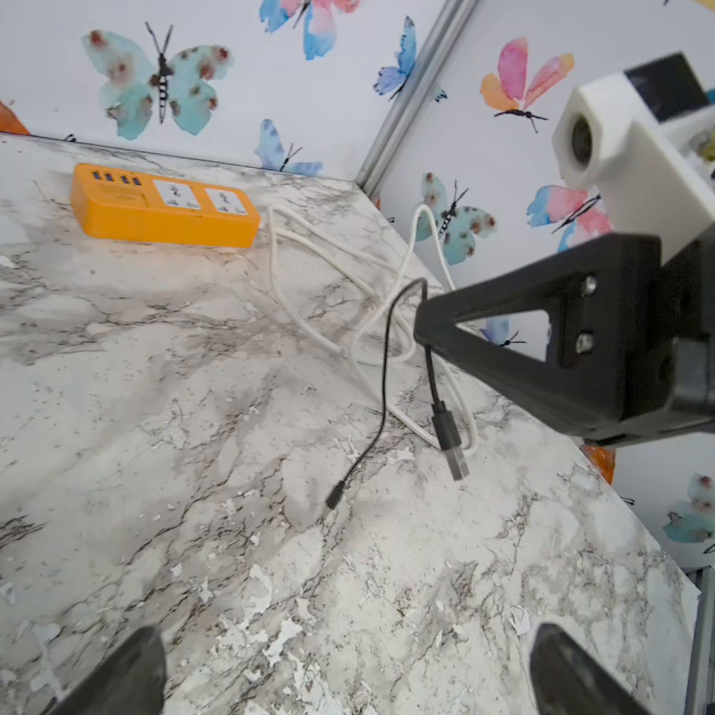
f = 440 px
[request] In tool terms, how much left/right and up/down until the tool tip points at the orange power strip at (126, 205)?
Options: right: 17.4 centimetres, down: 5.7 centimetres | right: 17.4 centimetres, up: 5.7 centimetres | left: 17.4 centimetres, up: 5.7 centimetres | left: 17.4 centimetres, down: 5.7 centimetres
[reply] left: 17.4 centimetres, up: 5.7 centimetres
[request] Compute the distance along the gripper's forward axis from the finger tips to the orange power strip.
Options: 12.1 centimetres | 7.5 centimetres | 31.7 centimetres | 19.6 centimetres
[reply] 31.7 centimetres
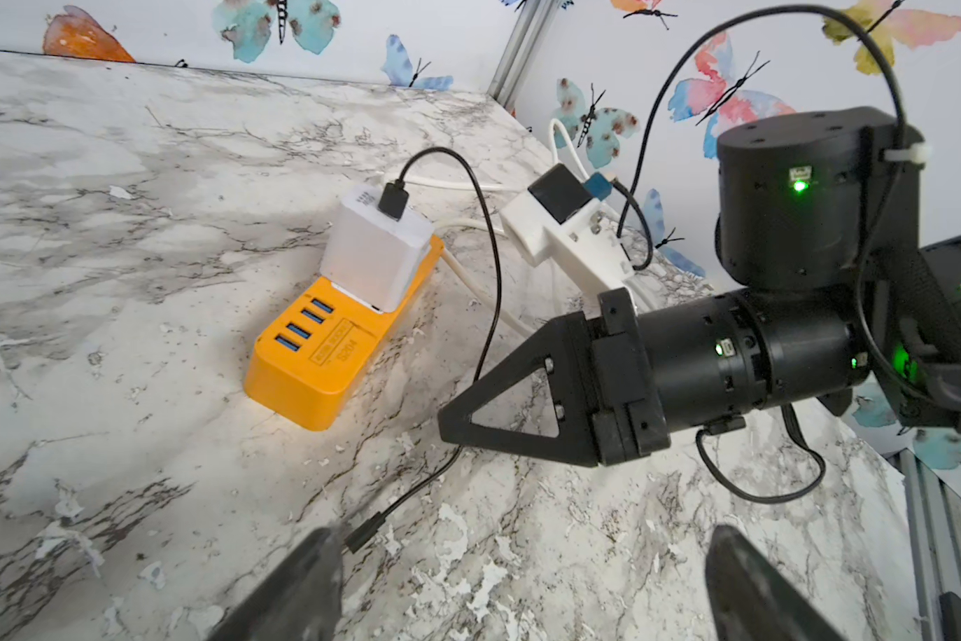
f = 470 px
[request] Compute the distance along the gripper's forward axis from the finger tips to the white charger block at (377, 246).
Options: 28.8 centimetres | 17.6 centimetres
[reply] 17.6 centimetres
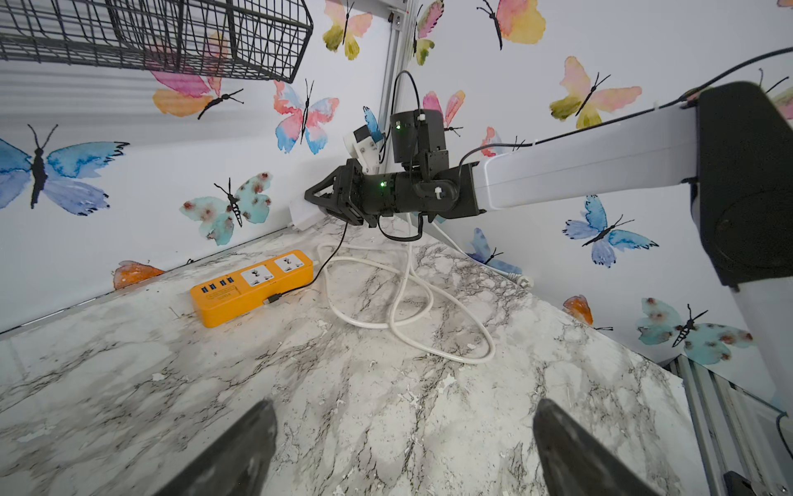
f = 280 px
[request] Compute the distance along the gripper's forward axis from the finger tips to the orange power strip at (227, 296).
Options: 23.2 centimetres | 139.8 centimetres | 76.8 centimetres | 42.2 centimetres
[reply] 23.2 centimetres
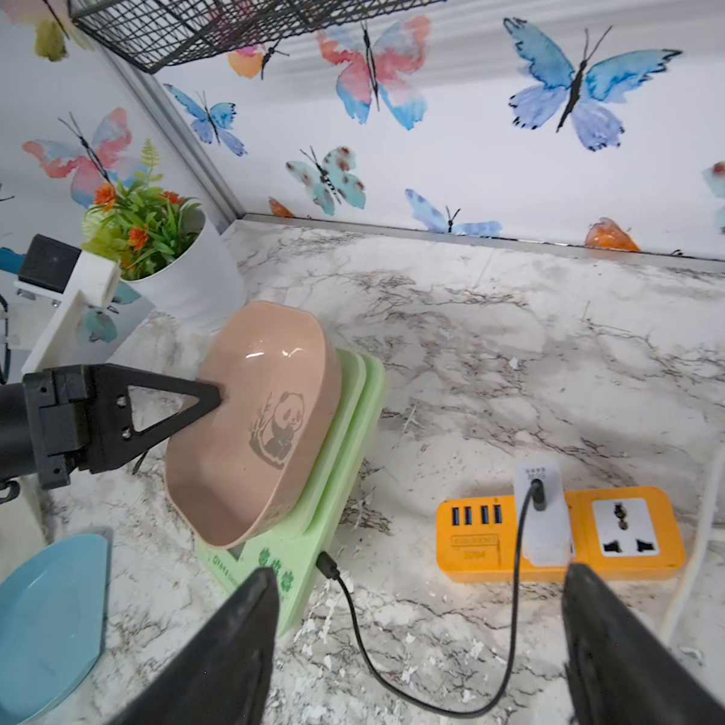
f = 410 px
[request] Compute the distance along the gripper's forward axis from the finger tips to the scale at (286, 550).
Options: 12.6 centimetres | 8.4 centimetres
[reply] 12.6 centimetres
